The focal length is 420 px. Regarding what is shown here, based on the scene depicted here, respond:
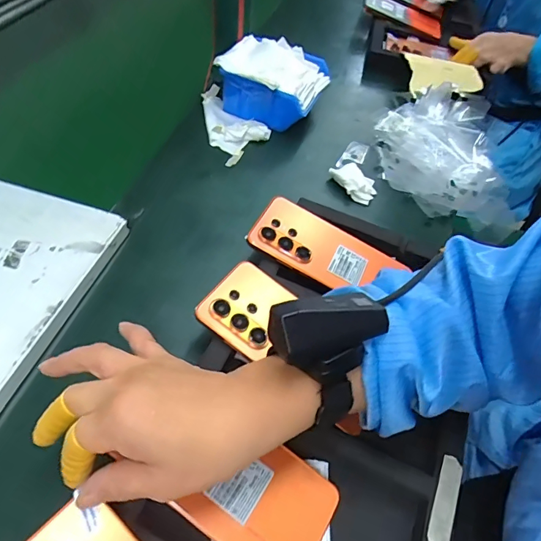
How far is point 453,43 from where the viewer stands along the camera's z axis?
0.802 meters

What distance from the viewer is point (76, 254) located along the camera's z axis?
1.345 feet

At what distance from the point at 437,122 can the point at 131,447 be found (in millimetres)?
553

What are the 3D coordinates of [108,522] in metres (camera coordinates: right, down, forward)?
(-0.100, 0.155, 0.261)

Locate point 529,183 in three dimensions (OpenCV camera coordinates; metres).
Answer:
(0.594, -0.200, 0.972)

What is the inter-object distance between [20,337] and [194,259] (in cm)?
17.7

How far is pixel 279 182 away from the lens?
551 mm

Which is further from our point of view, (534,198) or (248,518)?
(534,198)

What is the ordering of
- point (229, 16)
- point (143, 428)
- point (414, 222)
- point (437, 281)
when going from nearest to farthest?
point (143, 428) → point (437, 281) → point (414, 222) → point (229, 16)

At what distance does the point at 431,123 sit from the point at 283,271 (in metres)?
0.334

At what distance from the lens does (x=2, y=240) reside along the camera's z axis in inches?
16.35

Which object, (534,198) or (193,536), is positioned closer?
(193,536)

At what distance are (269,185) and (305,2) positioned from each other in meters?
0.625

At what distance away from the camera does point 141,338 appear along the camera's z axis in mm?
311

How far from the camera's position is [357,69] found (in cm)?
74.7

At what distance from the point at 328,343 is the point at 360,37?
86.5 centimetres

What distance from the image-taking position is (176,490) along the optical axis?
0.783 ft

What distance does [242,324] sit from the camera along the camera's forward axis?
36.3cm

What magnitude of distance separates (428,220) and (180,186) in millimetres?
314

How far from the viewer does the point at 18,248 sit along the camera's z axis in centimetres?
41.2

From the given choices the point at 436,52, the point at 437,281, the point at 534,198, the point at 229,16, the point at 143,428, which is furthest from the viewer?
the point at 534,198

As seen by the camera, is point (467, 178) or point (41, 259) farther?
point (467, 178)

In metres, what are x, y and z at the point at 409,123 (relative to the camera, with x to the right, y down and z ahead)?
(0.197, -0.208, 0.599)
